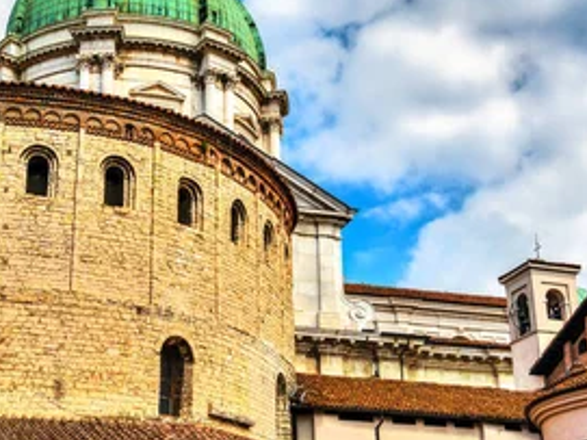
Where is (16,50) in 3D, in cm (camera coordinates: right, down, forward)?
(-1137, -695, 4272)

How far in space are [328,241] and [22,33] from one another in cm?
1640

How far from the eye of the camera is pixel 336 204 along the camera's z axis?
124 feet

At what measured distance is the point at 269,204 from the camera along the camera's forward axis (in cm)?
2535

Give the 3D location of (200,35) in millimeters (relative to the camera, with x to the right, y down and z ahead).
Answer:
(-3749, -7376, 42331)

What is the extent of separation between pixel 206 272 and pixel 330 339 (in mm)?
12732

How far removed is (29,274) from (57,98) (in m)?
3.83

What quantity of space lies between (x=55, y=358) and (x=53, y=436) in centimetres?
222

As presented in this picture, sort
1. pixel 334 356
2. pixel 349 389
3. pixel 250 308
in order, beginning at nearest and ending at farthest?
pixel 250 308, pixel 349 389, pixel 334 356

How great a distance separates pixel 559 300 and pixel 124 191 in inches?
925

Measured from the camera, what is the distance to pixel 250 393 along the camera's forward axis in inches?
885

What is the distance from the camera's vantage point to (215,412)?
21.1 m

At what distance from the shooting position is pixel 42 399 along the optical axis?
62.7 ft

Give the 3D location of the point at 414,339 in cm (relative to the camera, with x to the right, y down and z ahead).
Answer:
(416, 411, 3677)

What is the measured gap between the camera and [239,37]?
4400 cm

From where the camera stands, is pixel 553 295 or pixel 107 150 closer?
pixel 107 150

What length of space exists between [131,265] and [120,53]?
71.5ft

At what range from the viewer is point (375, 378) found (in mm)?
31767

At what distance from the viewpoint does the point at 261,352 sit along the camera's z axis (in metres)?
23.3

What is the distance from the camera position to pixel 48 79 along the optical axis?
41.4 meters

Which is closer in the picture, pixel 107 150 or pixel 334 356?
pixel 107 150

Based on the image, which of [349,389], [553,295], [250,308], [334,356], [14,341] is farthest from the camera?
[553,295]
